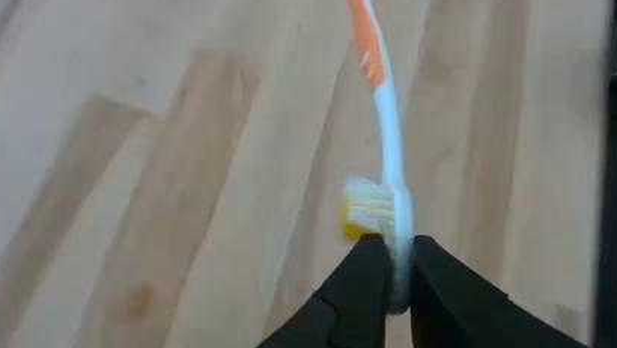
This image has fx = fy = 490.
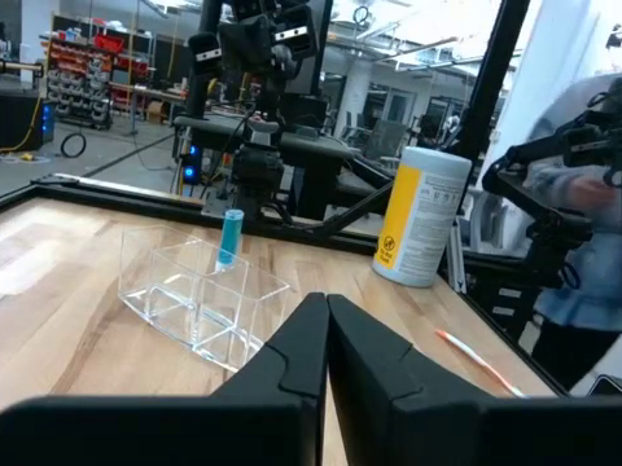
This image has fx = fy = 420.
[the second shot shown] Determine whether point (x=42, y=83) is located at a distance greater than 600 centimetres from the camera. no
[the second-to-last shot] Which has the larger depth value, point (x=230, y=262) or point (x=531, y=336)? point (x=230, y=262)
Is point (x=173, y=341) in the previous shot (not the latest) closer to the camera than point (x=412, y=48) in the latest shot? yes
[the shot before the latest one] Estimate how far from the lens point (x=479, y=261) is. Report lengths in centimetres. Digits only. 28.3
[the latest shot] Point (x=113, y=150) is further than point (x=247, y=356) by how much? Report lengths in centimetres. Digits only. 295.1
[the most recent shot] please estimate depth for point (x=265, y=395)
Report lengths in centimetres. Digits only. 5.8
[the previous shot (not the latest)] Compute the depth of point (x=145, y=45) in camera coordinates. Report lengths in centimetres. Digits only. 29.4
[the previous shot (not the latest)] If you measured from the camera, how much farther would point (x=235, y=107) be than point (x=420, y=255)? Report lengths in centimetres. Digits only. 19.7
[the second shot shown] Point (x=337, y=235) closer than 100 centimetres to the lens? yes
